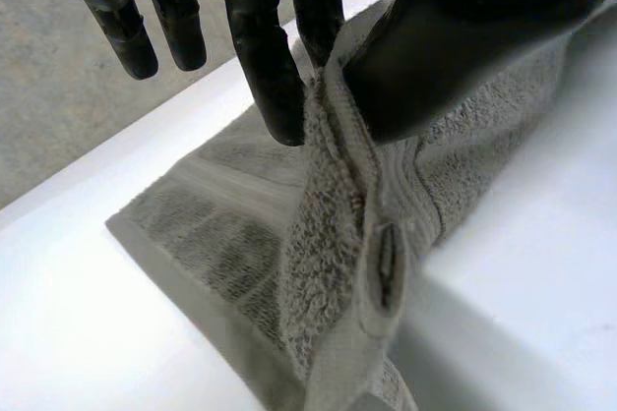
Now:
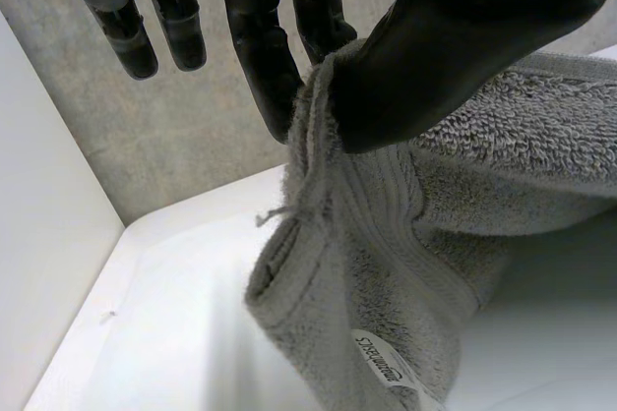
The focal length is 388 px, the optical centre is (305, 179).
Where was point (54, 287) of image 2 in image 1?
out of view
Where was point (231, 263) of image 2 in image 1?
[52, 242]
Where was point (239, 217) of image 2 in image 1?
[67, 195]
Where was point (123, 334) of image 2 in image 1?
out of view
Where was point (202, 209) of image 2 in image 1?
[31, 202]
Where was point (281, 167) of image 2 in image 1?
[119, 134]
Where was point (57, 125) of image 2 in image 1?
out of view
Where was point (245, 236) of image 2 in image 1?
[70, 211]
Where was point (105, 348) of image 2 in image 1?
out of view
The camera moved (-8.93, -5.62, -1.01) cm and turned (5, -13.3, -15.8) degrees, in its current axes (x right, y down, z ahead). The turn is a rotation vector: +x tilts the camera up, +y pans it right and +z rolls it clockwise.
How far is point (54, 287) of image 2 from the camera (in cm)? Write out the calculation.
In image 1: out of view, so can't triangulate
Depth ≈ 45.8 cm
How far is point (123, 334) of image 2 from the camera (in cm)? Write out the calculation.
In image 1: out of view, so can't triangulate
Depth ≈ 39.1 cm
